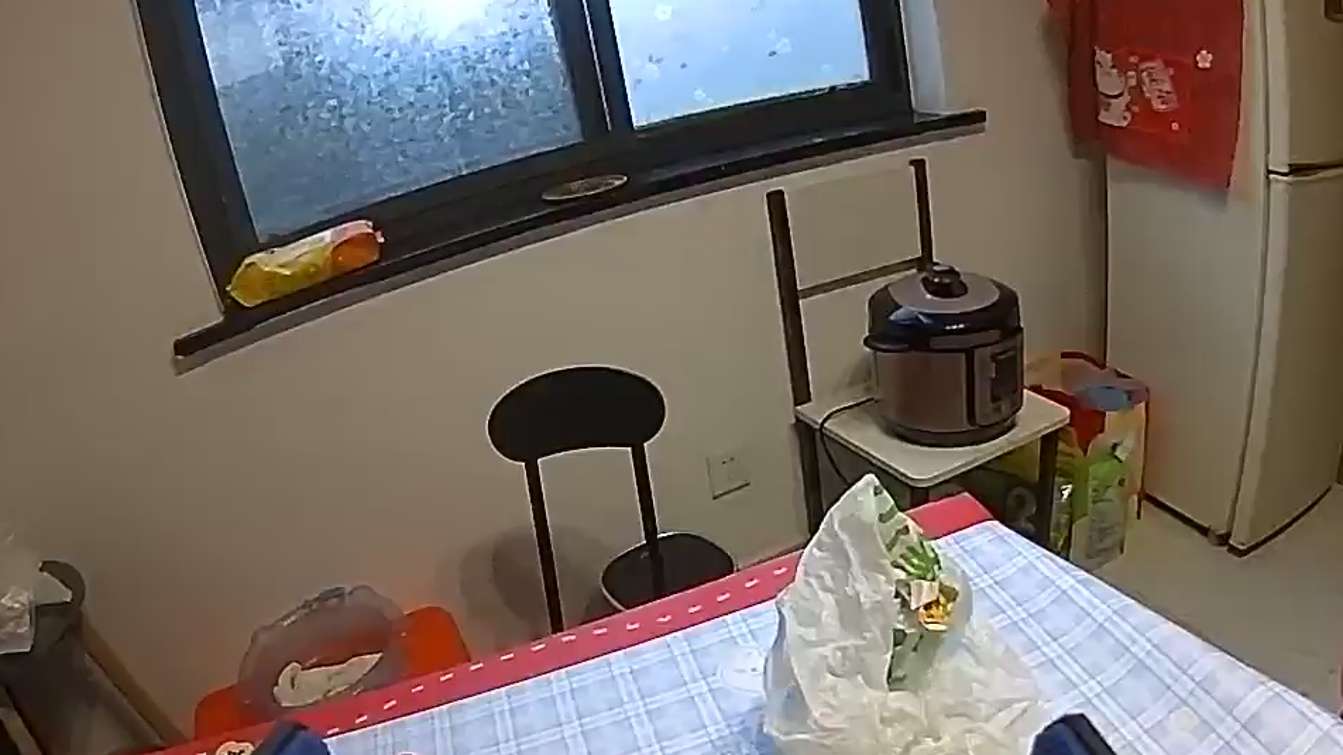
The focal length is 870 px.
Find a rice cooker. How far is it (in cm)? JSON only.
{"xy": [945, 360], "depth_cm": 137.9}
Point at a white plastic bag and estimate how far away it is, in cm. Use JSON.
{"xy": [875, 699], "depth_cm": 46.9}
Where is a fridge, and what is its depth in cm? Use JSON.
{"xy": [1249, 205], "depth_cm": 134.8}
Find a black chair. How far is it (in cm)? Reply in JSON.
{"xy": [577, 415], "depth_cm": 118.3}
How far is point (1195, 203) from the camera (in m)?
1.475
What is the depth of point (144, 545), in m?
1.257
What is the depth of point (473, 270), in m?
1.358
